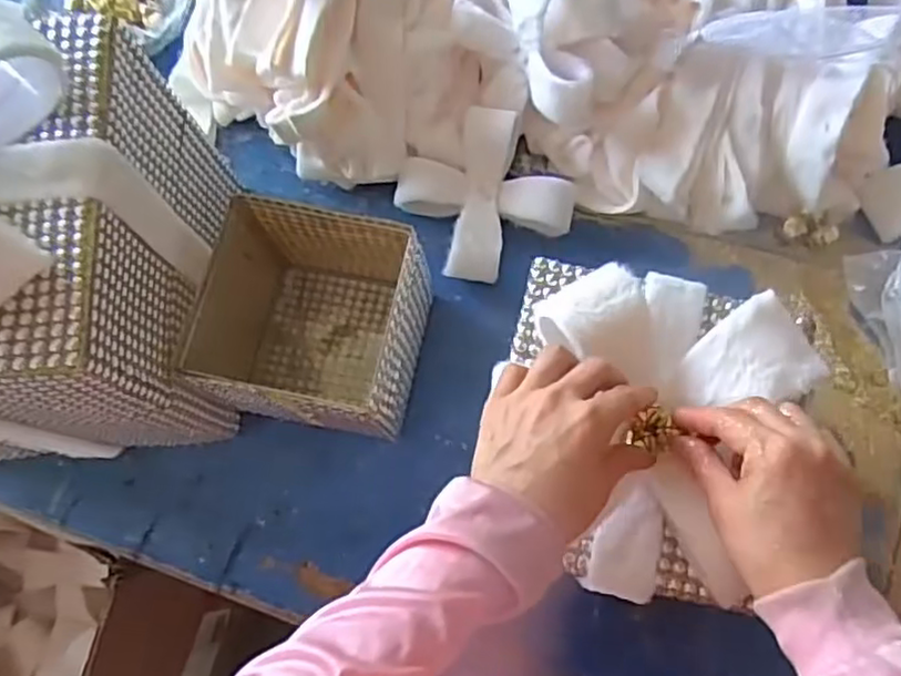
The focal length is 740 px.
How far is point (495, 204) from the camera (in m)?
0.735
